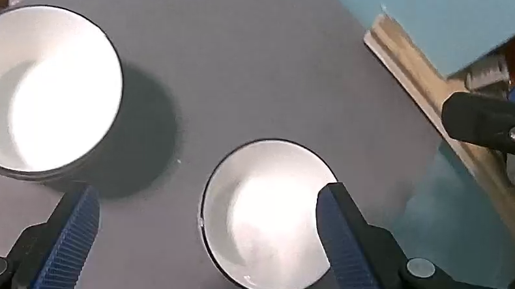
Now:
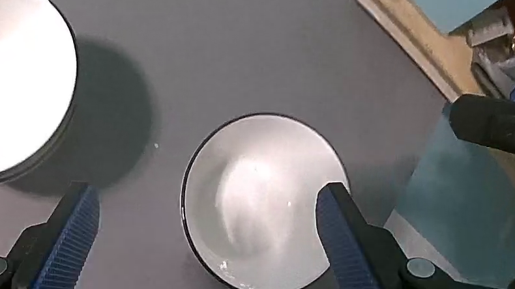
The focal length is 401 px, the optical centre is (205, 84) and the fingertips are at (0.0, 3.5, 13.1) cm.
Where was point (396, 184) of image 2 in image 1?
[391, 208]
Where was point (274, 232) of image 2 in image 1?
[280, 242]
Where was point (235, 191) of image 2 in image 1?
[247, 205]
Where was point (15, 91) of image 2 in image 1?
[60, 103]
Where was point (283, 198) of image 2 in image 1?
[289, 214]
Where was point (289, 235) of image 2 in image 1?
[293, 245]
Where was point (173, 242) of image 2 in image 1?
[189, 245]
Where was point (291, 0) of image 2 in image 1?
[306, 41]
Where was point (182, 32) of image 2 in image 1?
[209, 63]
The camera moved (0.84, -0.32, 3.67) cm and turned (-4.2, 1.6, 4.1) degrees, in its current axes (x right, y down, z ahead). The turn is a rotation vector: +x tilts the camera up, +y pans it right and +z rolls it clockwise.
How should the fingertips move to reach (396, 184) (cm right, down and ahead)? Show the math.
Same point in image 1: (391, 208)
Lens distortion: too large to triangulate
Depth by eye ≈ 29.4 cm
Right of the camera ≈ 15.7 cm
Down from the camera ≈ 8.2 cm
Offset = (right, down, depth) - fingertips = (15.7, 8.2, 29.4) - (0.0, 3.5, 13.1) = (15.7, 4.7, 16.3) cm
Between the fingers? no
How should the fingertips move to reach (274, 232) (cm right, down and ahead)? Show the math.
Same point in image 1: (280, 242)
Lens distortion: too large to triangulate
Depth by eye ≈ 23.9 cm
Right of the camera ≈ 4.4 cm
Down from the camera ≈ 9.4 cm
Offset = (right, down, depth) - fingertips = (4.4, 9.4, 23.9) - (0.0, 3.5, 13.1) = (4.4, 5.9, 10.8) cm
Between the fingers? no
